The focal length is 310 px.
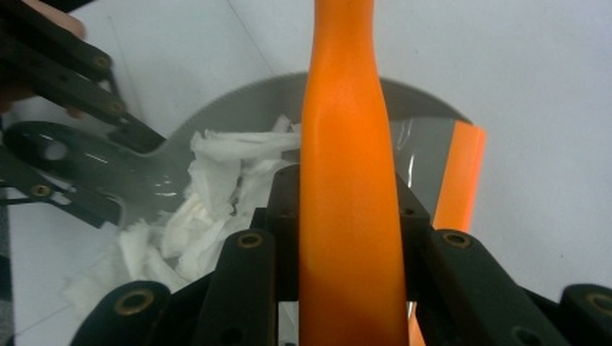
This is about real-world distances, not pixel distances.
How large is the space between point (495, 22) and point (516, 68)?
0.035 m

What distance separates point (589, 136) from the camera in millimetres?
151

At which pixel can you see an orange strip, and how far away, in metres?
[462, 179], 0.150 metres

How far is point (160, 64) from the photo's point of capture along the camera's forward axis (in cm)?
22.6

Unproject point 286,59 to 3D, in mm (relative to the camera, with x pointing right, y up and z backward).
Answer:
(-12, 75, -206)

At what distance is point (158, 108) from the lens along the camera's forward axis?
0.691 feet

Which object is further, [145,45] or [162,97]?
[145,45]

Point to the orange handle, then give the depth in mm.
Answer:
[347,108], 83 mm

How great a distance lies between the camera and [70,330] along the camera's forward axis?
0.165 m

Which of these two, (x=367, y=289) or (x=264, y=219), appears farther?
(x=264, y=219)

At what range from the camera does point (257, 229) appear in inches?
3.08

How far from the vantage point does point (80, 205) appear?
14.2 cm

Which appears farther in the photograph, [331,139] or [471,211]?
[471,211]

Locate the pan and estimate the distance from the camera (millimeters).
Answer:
(248, 98), 161 millimeters

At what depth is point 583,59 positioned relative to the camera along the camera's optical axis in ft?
0.546

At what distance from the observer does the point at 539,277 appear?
0.134 m

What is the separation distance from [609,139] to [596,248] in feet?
0.181

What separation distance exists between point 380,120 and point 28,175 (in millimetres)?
147

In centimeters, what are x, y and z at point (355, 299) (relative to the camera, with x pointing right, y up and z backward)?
(1.1, -2.7, -6.7)

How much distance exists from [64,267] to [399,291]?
0.643 feet
